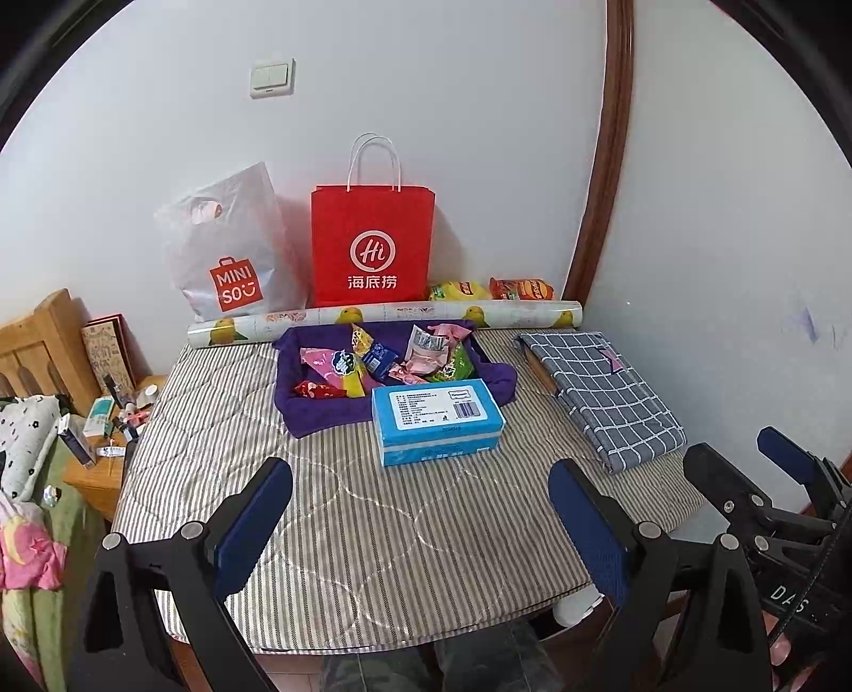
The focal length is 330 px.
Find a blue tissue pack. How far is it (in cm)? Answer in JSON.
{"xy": [436, 419], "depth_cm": 38.7}
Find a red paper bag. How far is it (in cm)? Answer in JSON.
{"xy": [371, 234], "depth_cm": 55.6}
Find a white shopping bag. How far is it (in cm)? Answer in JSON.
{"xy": [229, 258], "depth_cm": 48.2}
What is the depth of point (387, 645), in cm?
22.5
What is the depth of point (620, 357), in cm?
59.7
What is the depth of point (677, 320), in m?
0.540
